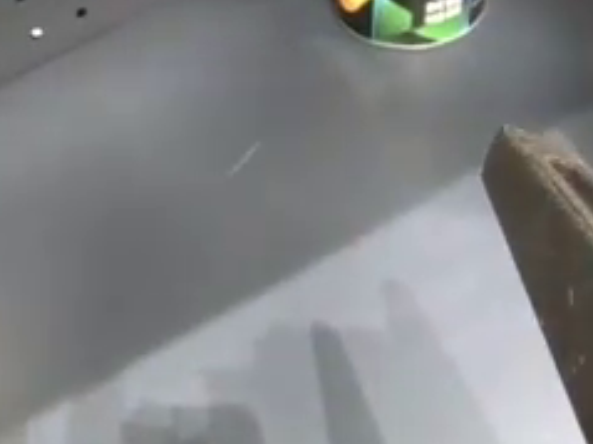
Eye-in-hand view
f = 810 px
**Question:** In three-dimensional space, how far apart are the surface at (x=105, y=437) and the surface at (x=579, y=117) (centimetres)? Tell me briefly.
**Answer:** That's roughly 22.2 centimetres.

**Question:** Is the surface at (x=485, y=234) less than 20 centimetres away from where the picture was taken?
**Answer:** no

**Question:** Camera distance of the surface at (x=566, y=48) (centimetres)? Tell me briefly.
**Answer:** Depth: 37.8 centimetres.

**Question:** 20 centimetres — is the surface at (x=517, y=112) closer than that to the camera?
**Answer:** no

